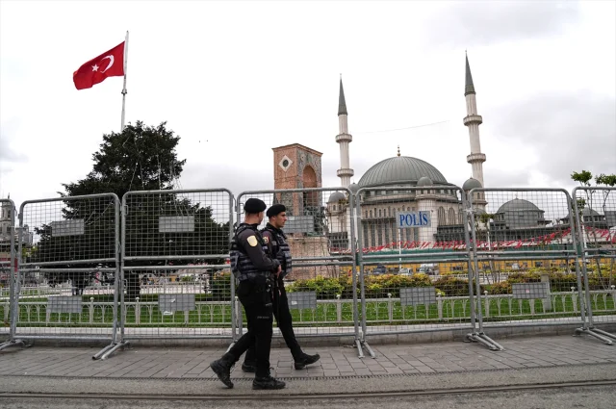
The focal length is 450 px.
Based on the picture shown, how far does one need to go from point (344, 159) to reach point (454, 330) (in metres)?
67.6

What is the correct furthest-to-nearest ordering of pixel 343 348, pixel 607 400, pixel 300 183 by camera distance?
pixel 300 183, pixel 343 348, pixel 607 400

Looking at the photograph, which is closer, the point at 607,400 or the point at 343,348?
the point at 607,400

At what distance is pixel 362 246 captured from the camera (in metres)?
6.29

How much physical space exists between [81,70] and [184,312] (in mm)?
14975

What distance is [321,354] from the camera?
230 inches

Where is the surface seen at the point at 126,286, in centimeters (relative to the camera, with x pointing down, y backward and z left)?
(117, -644, 259)

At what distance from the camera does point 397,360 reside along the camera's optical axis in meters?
5.38

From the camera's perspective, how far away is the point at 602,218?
714cm

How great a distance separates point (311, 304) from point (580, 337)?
13.0ft

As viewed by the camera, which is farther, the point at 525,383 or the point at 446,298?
the point at 446,298

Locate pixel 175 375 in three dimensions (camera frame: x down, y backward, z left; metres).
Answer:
(1.85, -4.87, 1.43)

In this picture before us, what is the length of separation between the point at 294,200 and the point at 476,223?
3.09 m

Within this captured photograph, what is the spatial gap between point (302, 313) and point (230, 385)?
2198mm

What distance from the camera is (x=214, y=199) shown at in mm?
6469

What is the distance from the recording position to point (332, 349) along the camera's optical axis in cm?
609

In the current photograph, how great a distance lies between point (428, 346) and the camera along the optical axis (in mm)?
6168

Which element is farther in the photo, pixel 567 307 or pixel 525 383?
pixel 567 307

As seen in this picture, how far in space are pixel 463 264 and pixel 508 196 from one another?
1.30 meters

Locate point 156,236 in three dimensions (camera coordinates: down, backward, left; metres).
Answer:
(0.46, -6.48, 2.18)

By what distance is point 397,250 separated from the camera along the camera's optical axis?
254 inches

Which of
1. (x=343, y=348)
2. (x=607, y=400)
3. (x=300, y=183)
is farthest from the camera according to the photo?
(x=300, y=183)

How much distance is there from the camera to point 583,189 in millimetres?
6926
